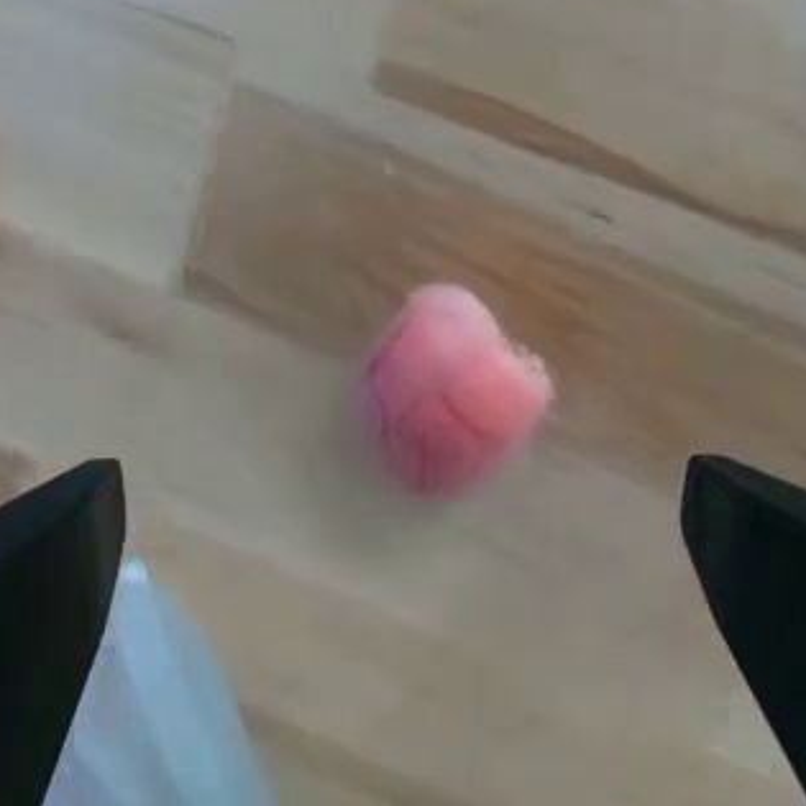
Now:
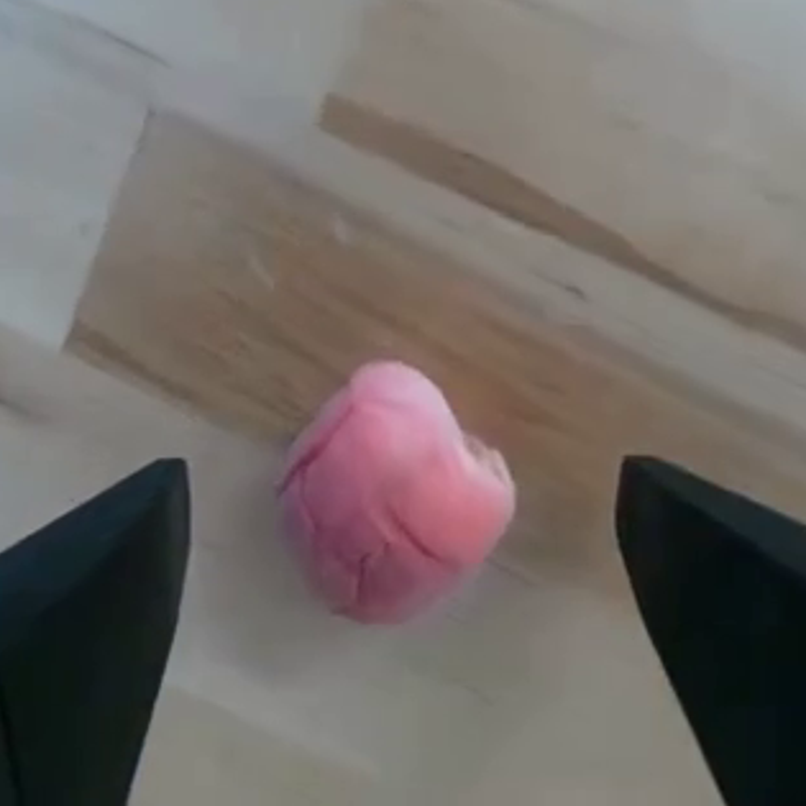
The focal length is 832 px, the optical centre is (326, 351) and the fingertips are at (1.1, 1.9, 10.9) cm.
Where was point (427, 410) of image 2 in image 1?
[472, 321]
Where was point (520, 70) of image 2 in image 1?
[541, 26]
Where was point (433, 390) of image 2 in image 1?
[478, 304]
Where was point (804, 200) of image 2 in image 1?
[805, 123]
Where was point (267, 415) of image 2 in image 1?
[343, 332]
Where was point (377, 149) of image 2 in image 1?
[422, 104]
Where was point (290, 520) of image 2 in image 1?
[364, 416]
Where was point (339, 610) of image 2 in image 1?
[404, 488]
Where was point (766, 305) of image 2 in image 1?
[773, 218]
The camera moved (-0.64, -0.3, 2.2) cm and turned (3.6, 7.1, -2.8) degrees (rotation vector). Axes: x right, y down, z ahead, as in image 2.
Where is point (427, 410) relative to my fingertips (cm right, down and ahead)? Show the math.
In image 1: (472, 321)
Lens distortion: small
Corrected for the turn = (472, 321) rotated by (-3.6, -7.1, 2.8) degrees = (367, 378)
Parallax in x = 367 − 427 = -60 px
Pixels from centre = 367 − 326 = 41 px
Depth = (focal length × move right − pixels from centre × move ahead) ÷ parallax = (832 × (-0.64) − 41 × 2.2) ÷ (-60) = (-532.48 − 90.2) ÷ (-60) = -622.68 ÷ (-60) = 10.4 cm
Right of the camera = (x − centre x) × depth ÷ focal length = (427 − 326) × 10.4 ÷ 832 = 1.3 cm
Down from the camera = (y − centre y) × depth ÷ focal length = (410 − 351) × 10.4 ÷ 832 = 0.7 cm
Offset = (right, down, depth) − fingertips = (1.3, 0.7, 10.4) − (1.1, 1.9, 10.9) = (0.2, -1.2, -0.5) cm
Between the fingers? maybe
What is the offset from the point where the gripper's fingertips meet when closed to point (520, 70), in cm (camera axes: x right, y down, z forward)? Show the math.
In image 1: (541, 26)
Lens distortion: small
Corrected for the turn = (541, 26) rotated by (-3.6, -7.1, 2.8) degrees = (444, 100)
Parallax in x = 444 − 520 = -76 px
Pixels from centre = 444 − 326 = 118 px
Depth = (focal length × move right − pixels from centre × move ahead) ÷ parallax = (832 × (-0.64) − 118 × 2.2) ÷ (-76) = (-532.48 − 259.6) ÷ (-76) = -792.08 ÷ (-76) = 10.4 cm
Right of the camera = (x − centre x) × depth ÷ focal length = (520 − 326) × 10.4 ÷ 832 = 2.4 cm
Down from the camera = (y − centre y) × depth ÷ focal length = (70 − 351) × 10.4 ÷ 832 = -3.5 cm
Offset = (right, down, depth) − fingertips = (2.4, -3.5, 10.4) − (1.1, 1.9, 10.9) = (1.3, -5.4, -0.5) cm
Between the fingers? no
